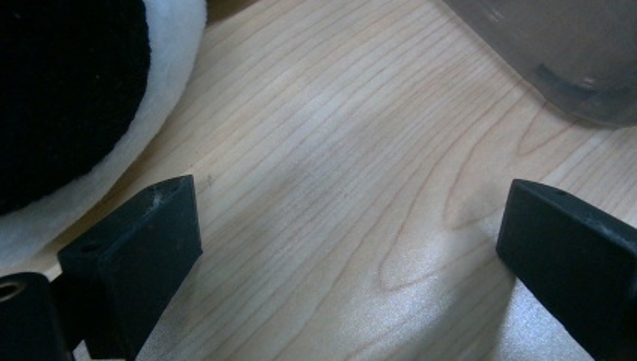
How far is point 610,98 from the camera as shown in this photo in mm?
120

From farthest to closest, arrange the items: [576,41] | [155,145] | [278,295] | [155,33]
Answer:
[576,41] → [155,145] → [278,295] → [155,33]

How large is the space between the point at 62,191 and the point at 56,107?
0.023 metres

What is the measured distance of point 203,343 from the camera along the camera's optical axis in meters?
0.086

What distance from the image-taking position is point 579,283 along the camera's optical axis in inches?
2.55

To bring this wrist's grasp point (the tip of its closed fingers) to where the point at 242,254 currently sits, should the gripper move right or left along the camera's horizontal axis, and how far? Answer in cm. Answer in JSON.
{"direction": "left", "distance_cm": 3.2}

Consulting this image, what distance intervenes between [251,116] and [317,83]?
2.8 centimetres

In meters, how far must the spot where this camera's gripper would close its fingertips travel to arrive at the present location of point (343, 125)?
0.027

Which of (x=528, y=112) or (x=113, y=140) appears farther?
(x=528, y=112)

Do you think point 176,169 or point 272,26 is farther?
point 272,26

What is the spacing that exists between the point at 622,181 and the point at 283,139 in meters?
0.114

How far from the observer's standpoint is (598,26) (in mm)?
139

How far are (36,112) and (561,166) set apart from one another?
0.138 metres

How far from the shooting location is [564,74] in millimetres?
127

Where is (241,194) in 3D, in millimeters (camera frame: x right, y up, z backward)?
(-25, -4, -104)

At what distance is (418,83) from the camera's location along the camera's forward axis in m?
0.125

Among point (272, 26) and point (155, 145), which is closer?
point (155, 145)

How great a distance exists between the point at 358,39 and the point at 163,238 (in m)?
0.108

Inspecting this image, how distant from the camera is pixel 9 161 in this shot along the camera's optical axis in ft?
0.163

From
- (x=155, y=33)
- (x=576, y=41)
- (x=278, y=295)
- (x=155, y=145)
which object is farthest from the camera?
(x=576, y=41)

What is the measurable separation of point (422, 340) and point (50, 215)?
0.307 feet

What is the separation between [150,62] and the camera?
0.214ft

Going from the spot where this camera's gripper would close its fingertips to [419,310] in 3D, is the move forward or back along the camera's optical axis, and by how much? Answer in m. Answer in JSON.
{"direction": "back", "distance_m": 0.024}

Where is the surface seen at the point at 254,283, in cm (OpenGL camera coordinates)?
(-1.8, -2.9, -9.3)

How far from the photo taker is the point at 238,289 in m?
0.092

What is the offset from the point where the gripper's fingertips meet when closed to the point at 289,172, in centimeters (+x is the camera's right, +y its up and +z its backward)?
(-1.9, 1.0, 0.6)

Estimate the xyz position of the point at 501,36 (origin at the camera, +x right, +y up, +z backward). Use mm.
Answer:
(76, 60, -136)
